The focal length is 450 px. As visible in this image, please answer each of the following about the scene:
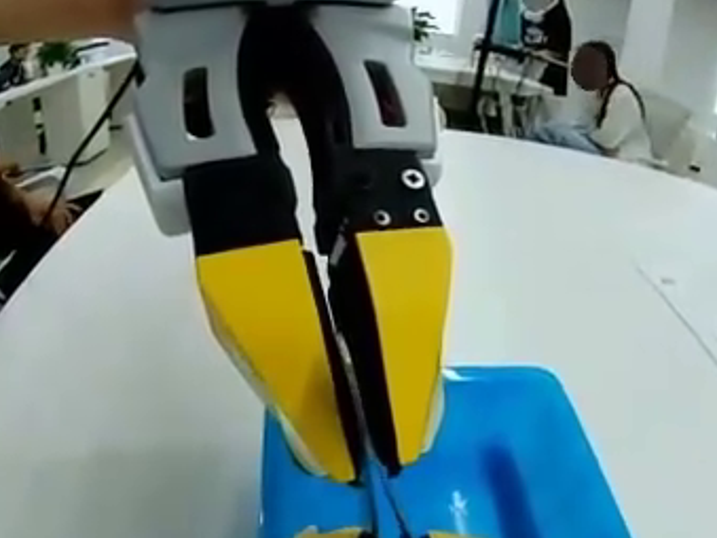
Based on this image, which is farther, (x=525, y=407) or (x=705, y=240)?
(x=705, y=240)

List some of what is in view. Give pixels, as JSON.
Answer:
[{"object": "tweezers", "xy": [398, 515]}]

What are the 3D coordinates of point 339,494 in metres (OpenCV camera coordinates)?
(-0.010, 0.095, 0.174)

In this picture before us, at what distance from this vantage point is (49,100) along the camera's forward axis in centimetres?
262.4

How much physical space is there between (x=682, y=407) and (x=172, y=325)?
13.36 inches

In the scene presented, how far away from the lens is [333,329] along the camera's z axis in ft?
0.297

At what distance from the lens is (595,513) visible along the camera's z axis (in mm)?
127

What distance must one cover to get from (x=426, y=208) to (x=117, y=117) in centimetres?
426.6

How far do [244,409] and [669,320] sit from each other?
13.39 inches

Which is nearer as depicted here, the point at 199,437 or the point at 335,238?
the point at 335,238

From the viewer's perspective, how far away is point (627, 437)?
0.686ft

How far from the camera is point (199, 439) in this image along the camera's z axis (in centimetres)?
19.8

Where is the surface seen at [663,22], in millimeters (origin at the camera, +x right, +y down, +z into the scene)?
(2498, -2263, 2775)

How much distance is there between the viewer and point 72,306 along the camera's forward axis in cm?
28.0

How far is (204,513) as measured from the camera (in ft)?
0.536

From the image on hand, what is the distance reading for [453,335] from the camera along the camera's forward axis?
0.279m

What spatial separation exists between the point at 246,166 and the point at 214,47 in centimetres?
4.3

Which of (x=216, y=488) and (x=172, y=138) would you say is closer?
(x=172, y=138)
